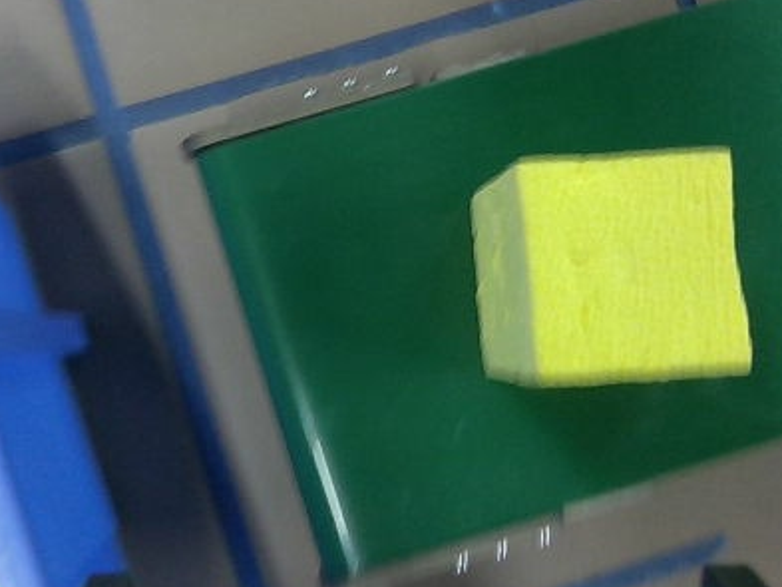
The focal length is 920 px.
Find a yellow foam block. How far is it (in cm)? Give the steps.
Position in the image: (605, 253)
Opposite edges: (478, 277), (734, 260)
Apparent span = sqrt((734 - 478)^2 + (277 - 260)^2) = 257 px
Actual span: about 7.4 cm
Depth = focal length * actual span / apparent span = 920 * 7.4 / 257 = 26.5 cm
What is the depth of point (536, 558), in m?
0.360
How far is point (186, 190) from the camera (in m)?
0.360
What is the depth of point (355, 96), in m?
0.364
